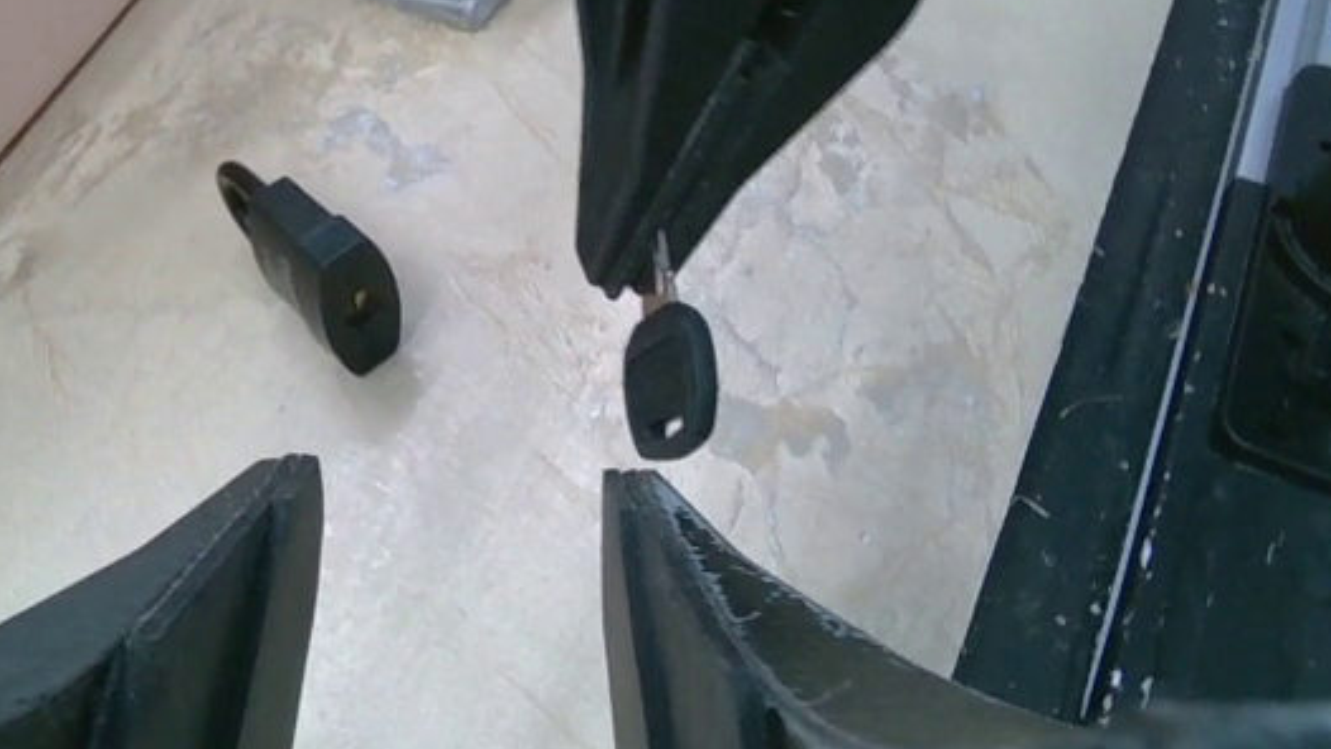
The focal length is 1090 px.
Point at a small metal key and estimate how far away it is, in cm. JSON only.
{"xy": [674, 390], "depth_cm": 19.4}
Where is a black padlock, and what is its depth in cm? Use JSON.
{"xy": [322, 264], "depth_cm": 33.4}
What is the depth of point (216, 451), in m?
0.362
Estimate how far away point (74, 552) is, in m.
0.342
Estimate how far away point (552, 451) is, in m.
0.357
